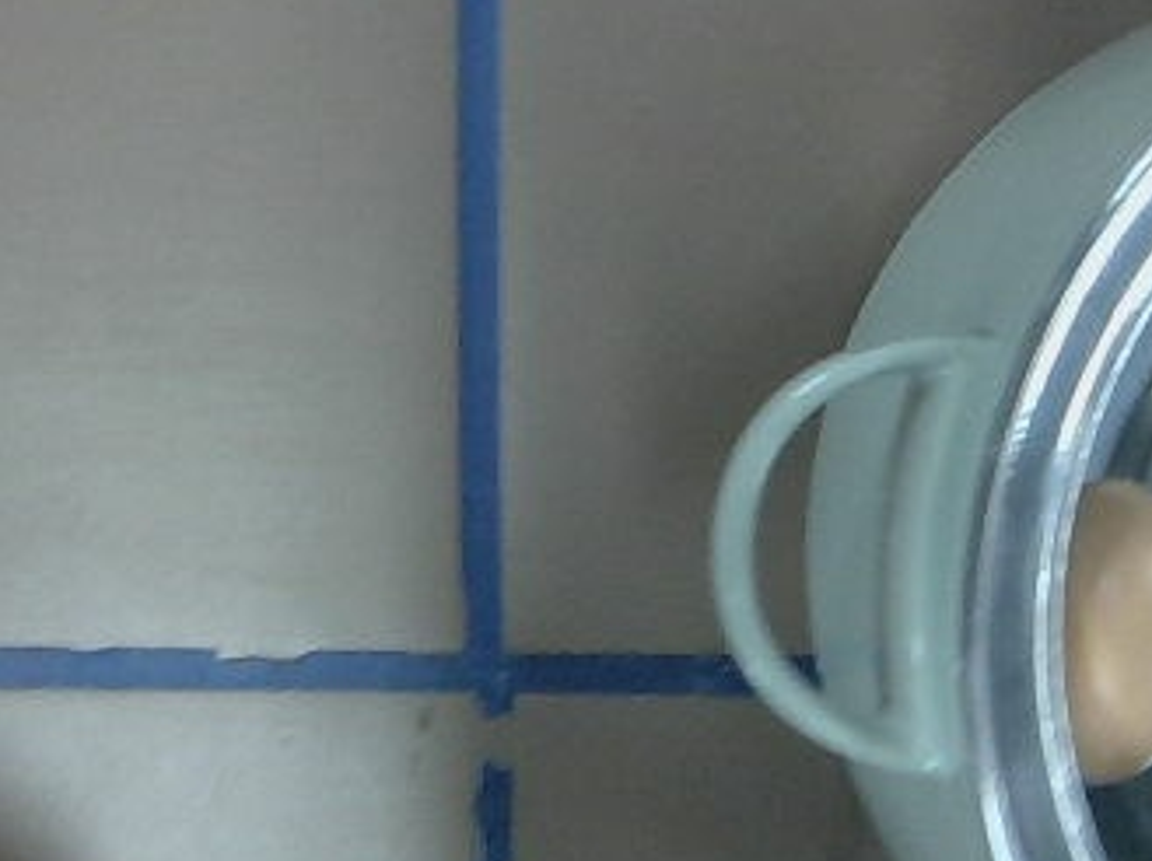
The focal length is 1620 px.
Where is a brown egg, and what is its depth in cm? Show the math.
Pixel: (1143, 579)
Endpoints: (1143, 488), (1143, 768)
Size in the image = 768 − 488 = 280 px
Actual size ≈ 5.4 cm
Distance = focal length × actual size ÷ size in the image = 1620 × 5.4 ÷ 280 = 31.2 cm
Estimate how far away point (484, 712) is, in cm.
38.1
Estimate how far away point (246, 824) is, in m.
0.381
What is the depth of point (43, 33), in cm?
36.9
